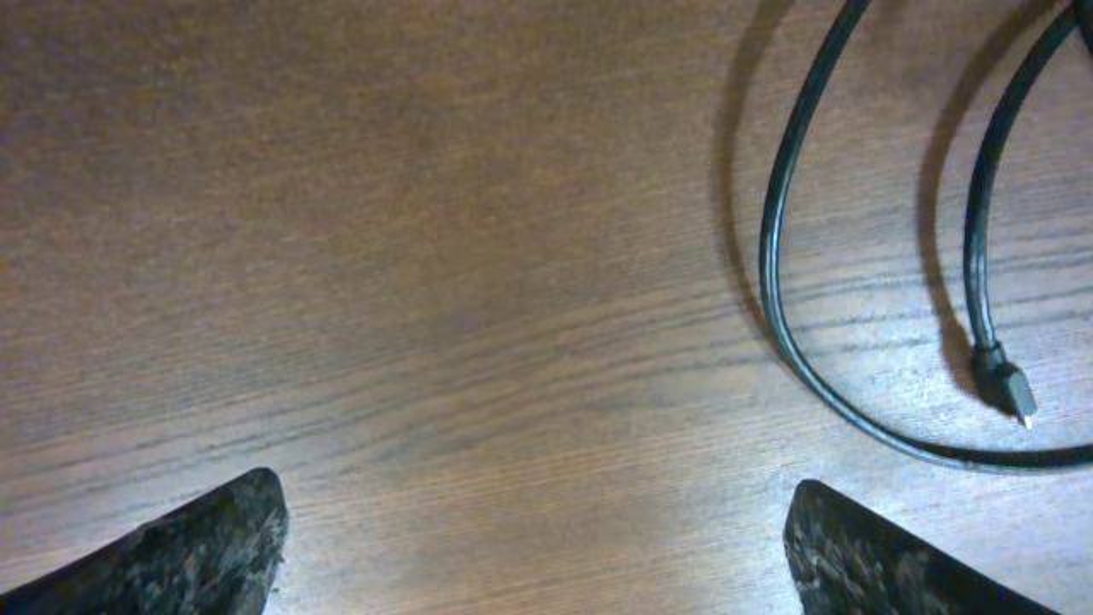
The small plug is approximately 1.6 centimeters in width.
